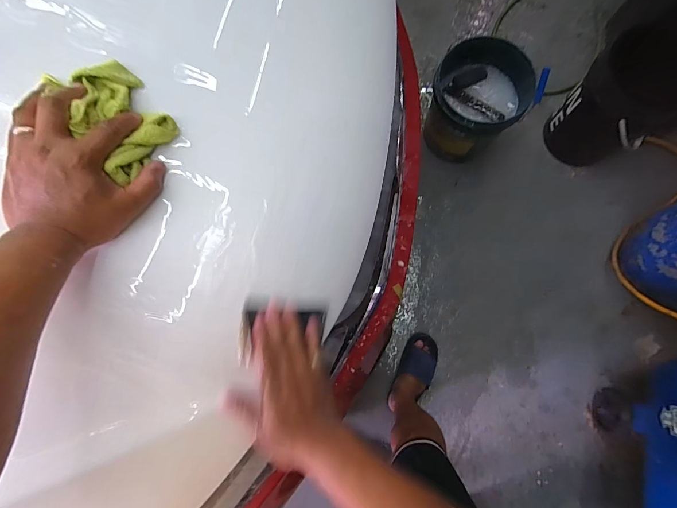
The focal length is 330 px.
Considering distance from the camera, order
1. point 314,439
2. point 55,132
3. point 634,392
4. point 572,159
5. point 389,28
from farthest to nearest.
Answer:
point 572,159
point 634,392
point 389,28
point 314,439
point 55,132

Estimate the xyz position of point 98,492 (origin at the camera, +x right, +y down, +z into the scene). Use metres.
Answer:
(-0.265, 0.264, 0.373)

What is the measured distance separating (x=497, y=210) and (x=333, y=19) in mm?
1118

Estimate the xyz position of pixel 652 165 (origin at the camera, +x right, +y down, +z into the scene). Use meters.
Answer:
(1.225, -0.344, 1.284)

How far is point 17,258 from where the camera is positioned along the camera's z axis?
0.28 meters

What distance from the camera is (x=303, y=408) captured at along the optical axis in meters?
0.40

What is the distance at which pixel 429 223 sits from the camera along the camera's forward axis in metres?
1.31

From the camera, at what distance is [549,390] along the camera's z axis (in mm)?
1174

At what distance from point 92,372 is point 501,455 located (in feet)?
4.21

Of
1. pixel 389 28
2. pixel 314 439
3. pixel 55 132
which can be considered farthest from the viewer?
pixel 389 28

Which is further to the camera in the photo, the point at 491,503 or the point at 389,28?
the point at 491,503

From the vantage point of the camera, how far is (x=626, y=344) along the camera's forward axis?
3.952ft

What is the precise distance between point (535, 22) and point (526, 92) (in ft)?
2.48

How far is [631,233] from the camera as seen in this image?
1289 millimetres

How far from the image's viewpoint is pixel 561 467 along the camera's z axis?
1.13 metres

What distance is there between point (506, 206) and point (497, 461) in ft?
3.13

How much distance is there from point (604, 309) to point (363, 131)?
1266 millimetres

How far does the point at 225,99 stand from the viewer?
46.0 cm

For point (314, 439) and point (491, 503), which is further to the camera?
point (491, 503)

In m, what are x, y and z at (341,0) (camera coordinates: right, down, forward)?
(0.005, -0.382, 0.507)

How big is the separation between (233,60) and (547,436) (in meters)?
1.43

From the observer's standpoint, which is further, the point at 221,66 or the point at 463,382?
the point at 463,382

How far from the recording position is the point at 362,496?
1.136 ft
